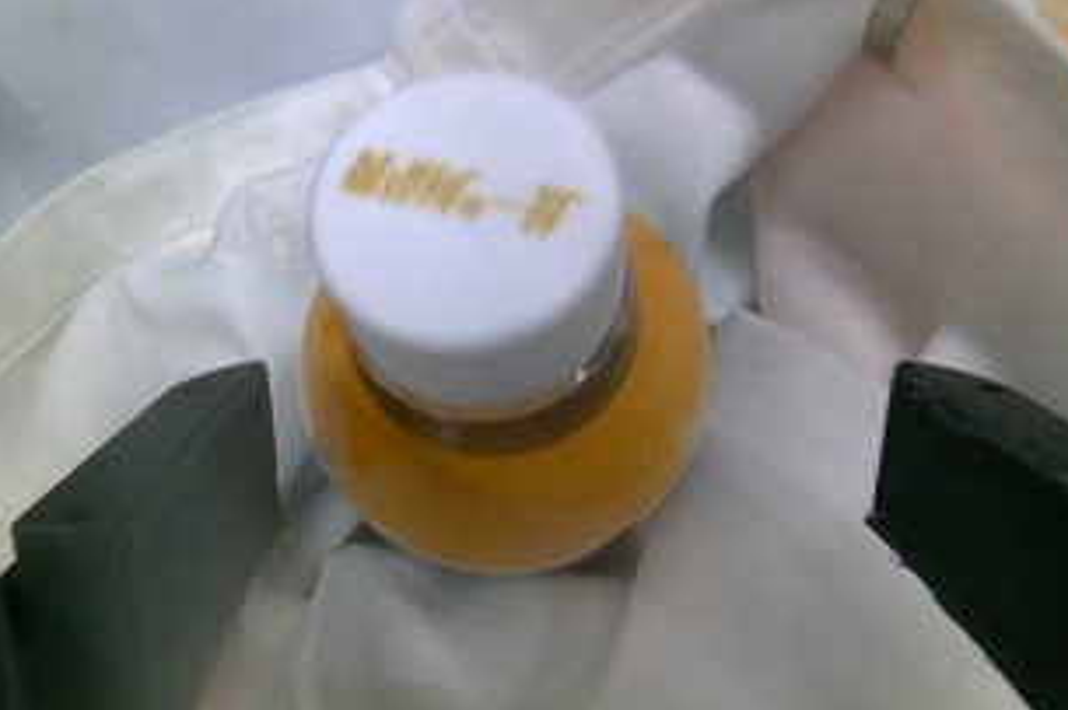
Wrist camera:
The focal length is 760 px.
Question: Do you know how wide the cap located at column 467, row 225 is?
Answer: 28 mm.

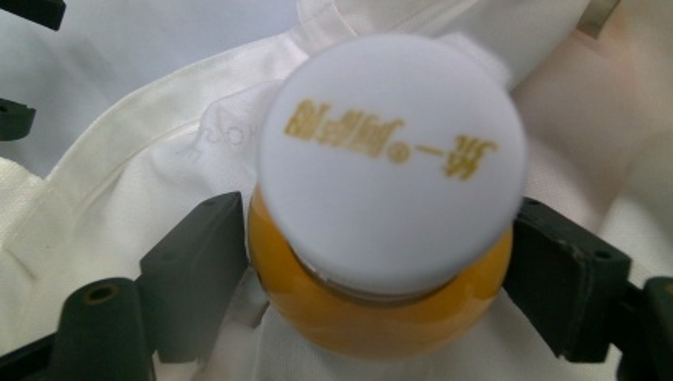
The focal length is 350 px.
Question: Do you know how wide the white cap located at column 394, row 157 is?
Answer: 27 mm.

